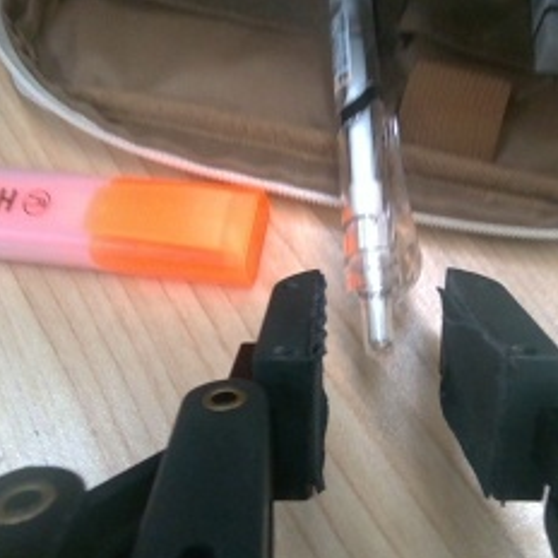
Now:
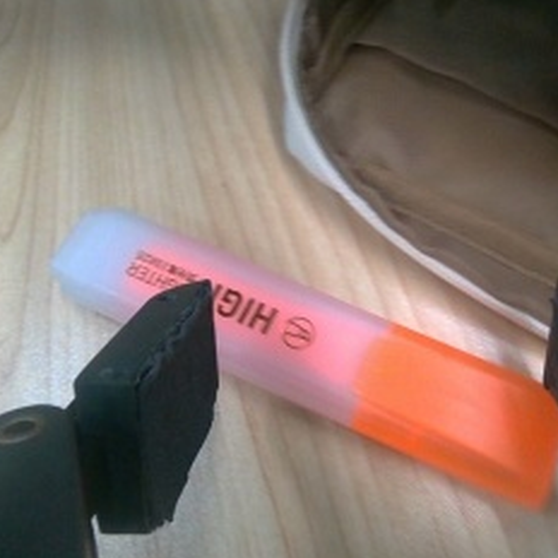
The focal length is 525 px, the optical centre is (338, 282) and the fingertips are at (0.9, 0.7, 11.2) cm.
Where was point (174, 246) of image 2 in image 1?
out of view
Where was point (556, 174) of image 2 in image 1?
[241, 55]
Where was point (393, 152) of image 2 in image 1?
[107, 71]
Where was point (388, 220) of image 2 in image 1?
[103, 125]
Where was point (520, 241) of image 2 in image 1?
[217, 115]
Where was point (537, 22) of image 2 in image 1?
out of view
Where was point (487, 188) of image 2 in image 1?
[189, 81]
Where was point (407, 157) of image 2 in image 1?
[119, 72]
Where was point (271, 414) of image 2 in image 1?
[42, 281]
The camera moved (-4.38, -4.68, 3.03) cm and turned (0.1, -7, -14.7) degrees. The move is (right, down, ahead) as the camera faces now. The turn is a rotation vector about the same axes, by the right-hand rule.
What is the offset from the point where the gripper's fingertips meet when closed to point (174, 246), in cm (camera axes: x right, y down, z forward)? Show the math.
Match in image 1: out of view, so can't triangulate
Depth ~ 11.9 cm
Right of the camera = (x - centre x) * depth / focal length = (174 - 338) * 11.9 / 525 = -3.7 cm
Down from the camera = (y - centre y) * depth / focal length = (246 - 282) * 11.9 / 525 = -0.8 cm
From the fingertips = (right, down, depth) - fingertips = (-3.7, -0.8, 11.9) - (0.9, 0.7, 11.2) = (-4.6, -1.5, 0.7) cm
Between the fingers? maybe
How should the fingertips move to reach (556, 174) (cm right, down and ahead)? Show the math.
Match in image 1: (241, 55)
Lens distortion: small
Without the rotation = (241, 55) rotated by (-0.1, 7, 14.7) degrees = (365, 49)
Parallax in x = 365 - 556 = -191 px
Pixels from centre = 365 - 338 = 27 px
Depth = (focal length * move right - pixels from centre * move ahead) / parallax = (525 * (-4.38) - 27 * 3.03) / (-191) = (-2299.5 - 81.81) / (-191) = -2381.31 / (-191) = 12.5 cm
Right of the camera = (x - centre x) * depth / focal length = (556 - 338) * 12.5 / 525 = 5.2 cm
Down from the camera = (y - centre y) * depth / focal length = (174 - 282) * 12.5 / 525 = -2.6 cm
From the fingertips = (right, down, depth) - fingertips = (5.2, -2.6, 12.5) - (0.9, 0.7, 11.2) = (4.3, -3.3, 1.3) cm
Between the fingers? no
